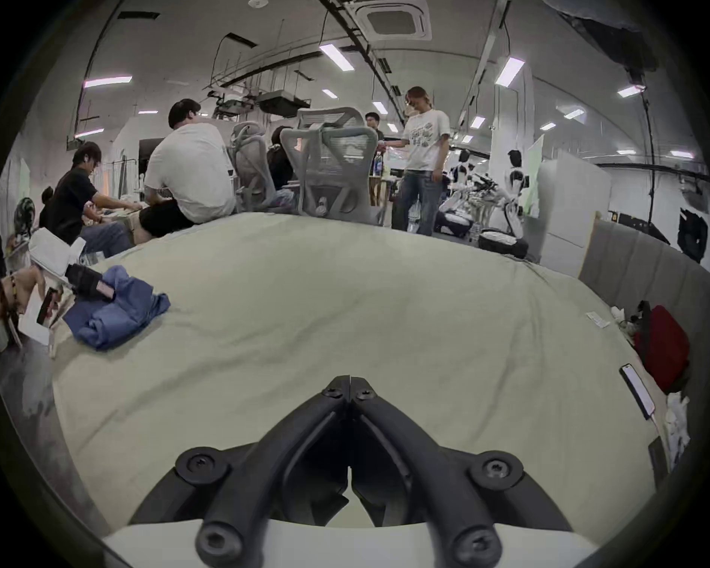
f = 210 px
Question: Which is the closer of the two, the spot at (243, 367) or the spot at (221, 269)?
Answer: spot at (243, 367)

Question: At what distance from the camera does the spot at (264, 368) appear? In cm, please. Roughly is fine. Just the number.
Answer: 22

Question: Checking: how far is the spot at (283, 427) from my camera right now? In cm, please. Roughly is fine. Just the number.
Answer: 6

